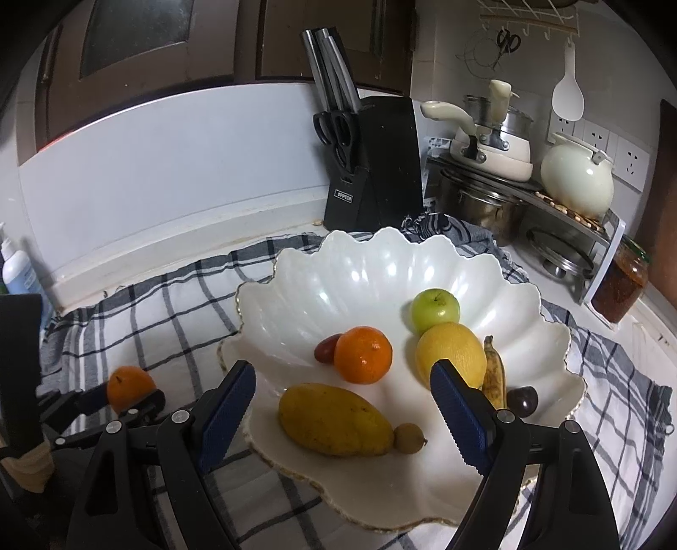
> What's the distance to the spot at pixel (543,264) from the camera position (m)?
Estimated at 0.407 meters.
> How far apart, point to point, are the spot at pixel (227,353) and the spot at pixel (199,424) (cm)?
Roughly 8.3 centimeters in a straight line.
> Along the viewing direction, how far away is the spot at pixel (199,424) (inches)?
I'd estimate 2.6 inches.
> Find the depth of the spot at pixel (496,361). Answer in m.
It's about 0.191 meters away.
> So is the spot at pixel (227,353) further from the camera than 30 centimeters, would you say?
No
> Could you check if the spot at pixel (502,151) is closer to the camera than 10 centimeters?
No
